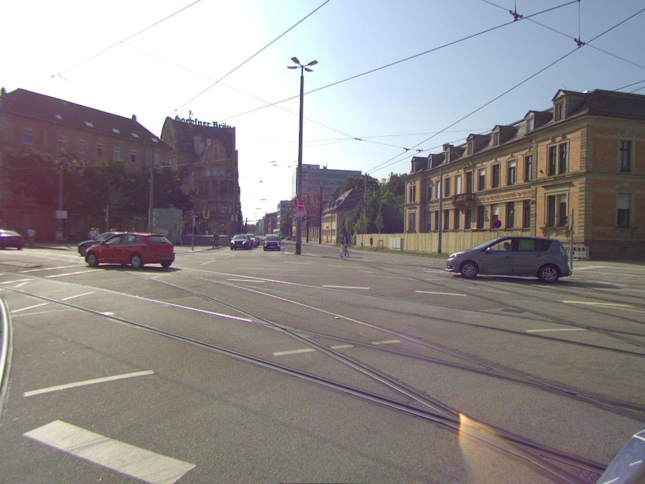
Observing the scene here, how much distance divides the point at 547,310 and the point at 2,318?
983 cm

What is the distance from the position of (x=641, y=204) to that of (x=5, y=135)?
67813mm

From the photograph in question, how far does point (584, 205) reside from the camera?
101 feet

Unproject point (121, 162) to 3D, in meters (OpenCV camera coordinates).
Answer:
(-26.24, -10.04, 52.37)

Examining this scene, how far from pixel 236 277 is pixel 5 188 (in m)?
52.3

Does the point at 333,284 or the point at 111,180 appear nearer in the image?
the point at 333,284

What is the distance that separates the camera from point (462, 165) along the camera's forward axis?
49844 mm

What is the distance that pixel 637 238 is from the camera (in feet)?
103

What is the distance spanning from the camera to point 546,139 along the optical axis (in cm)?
3492

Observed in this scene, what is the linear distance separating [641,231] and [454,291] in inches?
1183

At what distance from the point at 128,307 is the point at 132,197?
5335 cm

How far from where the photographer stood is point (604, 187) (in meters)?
30.8

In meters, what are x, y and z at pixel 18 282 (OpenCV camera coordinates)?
(-8.02, 1.03, 10.61)

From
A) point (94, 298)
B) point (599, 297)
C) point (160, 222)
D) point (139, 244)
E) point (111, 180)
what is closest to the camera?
point (94, 298)

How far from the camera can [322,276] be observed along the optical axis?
1376 cm

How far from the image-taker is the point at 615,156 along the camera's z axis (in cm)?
3101

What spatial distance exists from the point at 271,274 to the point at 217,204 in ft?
216

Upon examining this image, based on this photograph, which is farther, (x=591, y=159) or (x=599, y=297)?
(x=591, y=159)

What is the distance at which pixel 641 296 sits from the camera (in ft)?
34.1

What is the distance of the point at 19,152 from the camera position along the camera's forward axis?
147ft

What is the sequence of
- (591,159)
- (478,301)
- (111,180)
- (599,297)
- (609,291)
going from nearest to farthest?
(478,301), (599,297), (609,291), (591,159), (111,180)

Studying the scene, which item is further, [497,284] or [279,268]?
[279,268]

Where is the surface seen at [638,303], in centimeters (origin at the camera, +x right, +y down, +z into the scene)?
(732, 138, 925)
